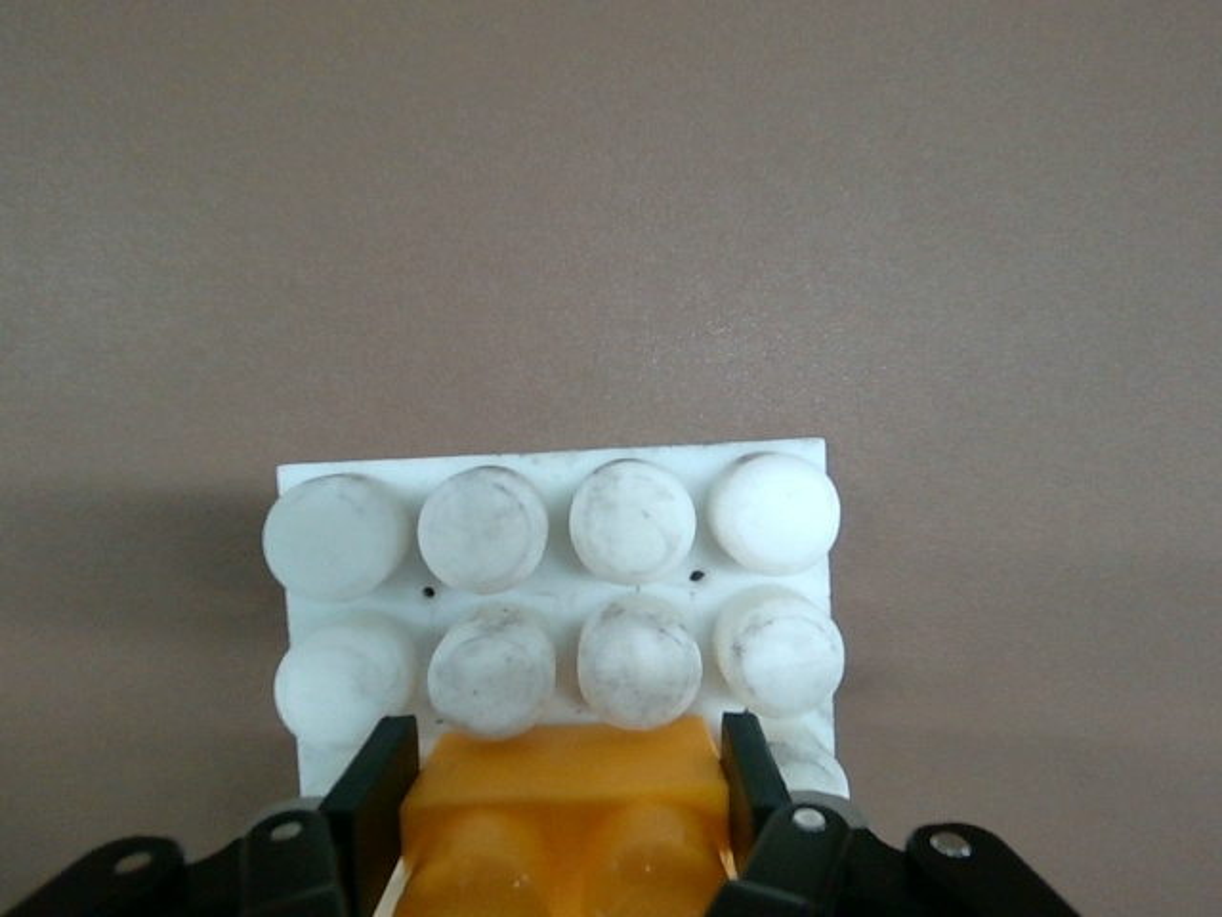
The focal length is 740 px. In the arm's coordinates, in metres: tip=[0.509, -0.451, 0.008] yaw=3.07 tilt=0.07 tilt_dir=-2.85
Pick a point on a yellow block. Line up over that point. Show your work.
Yellow block: at (564, 812)
Where the gripper would land: (570, 746)
Offset right in the image ≈ -0.002 m
Offset up in the image ≈ -0.002 m
Image right, in the arm's axes = (cos(yaw), sin(yaw)) = (cos(3.07), sin(3.07)) = (-0.997, 0.072)
Image up, in the arm's axes = (-sin(yaw), cos(yaw)) = (-0.072, -0.997)
Move = offset right * image right + offset up * image up = -0.002 * (-0.997, 0.072) + (-0.002) * (-0.072, -0.997) = (0.002, 0.002) m
New position = tip + move = (0.509, -0.451) + (0.002, 0.002) = (0.511, -0.449) m
Distance to move = sqrt(0.002^2 + 0.002^2) = 0.003 m
Lined up before the move (within 0.02 m)? 0.003 < 0.02, so yes
